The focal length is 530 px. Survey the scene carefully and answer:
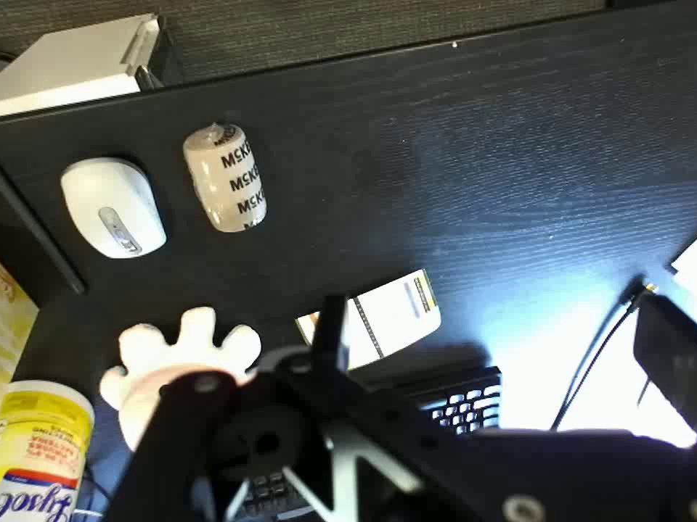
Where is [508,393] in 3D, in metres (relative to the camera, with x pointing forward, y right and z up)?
(0.751, 0.231, -0.191)

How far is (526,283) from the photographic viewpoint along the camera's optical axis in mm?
638

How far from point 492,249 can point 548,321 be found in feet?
0.54

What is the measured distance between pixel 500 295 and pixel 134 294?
405mm

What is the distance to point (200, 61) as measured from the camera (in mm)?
1446

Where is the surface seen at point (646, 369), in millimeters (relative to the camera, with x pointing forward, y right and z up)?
(149, 87, -32)

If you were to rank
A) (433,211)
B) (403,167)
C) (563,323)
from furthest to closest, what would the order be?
(563,323) > (433,211) > (403,167)

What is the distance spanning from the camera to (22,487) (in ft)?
1.54

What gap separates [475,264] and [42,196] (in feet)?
1.40

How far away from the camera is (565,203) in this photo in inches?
22.95

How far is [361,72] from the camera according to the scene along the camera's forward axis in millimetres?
459

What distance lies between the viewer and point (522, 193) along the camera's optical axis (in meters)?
0.56

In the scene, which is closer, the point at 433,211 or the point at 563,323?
the point at 433,211

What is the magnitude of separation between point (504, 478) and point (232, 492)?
6.2 centimetres

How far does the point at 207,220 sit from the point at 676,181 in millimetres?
527

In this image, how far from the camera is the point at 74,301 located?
52.5cm

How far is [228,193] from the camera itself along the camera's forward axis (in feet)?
1.46

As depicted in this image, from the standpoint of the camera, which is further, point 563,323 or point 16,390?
point 563,323

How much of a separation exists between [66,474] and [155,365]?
11.8 cm

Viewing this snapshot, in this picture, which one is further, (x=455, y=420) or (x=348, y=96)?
(x=455, y=420)

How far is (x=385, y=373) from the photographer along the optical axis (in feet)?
2.20

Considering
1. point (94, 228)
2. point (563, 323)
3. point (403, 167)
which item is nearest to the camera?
point (94, 228)

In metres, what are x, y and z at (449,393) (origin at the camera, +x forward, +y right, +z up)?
(0.685, 0.132, -0.173)
